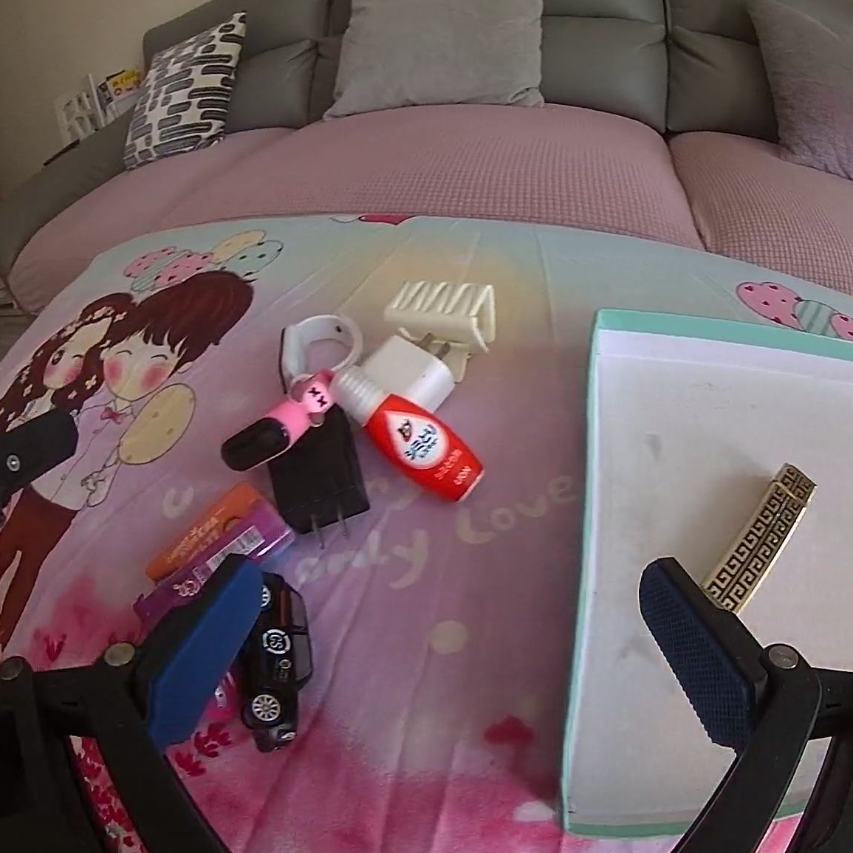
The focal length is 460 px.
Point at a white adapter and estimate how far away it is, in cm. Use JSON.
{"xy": [410, 366], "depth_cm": 21.7}
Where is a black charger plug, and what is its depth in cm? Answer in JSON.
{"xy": [321, 477], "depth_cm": 19.0}
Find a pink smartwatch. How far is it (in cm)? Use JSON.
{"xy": [281, 429], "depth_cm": 18.0}
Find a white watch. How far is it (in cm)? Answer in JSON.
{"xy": [317, 348], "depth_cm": 27.0}
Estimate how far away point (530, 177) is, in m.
0.420
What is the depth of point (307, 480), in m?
0.190
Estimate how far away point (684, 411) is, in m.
0.209
